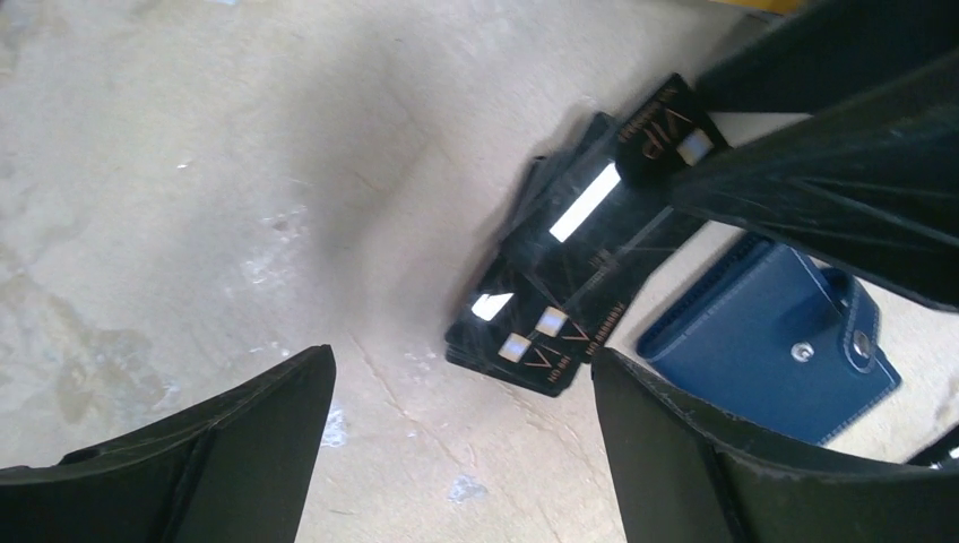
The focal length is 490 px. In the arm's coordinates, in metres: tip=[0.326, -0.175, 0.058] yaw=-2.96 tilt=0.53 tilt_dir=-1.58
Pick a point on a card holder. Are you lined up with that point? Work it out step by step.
Card holder: pixel (763, 342)
Going straight down, the gripper lands at: (452, 299)
Gap right in the picture ≈ 0.131 m
Gap up in the picture ≈ -0.021 m
Picture right, in the arm's axes = (cos(yaw), sin(yaw)) = (cos(-2.96), sin(-2.96)) = (-0.984, -0.181)
Picture up, in the arm's axes = (-sin(yaw), cos(yaw)) = (0.181, -0.984)
Move = gap right × picture right + gap up × picture up = 0.131 × (-0.984, -0.181) + (-0.021) × (0.181, -0.984) = (-0.133, -0.003) m
New position = tip + move = (0.326, -0.175) + (-0.133, -0.003) = (0.193, -0.178) m
Distance to move = √((-0.133)² + (-0.003)²) = 0.133 m
Lined up (within 0.02 m)? 0.133 ≥ 0.02, so no
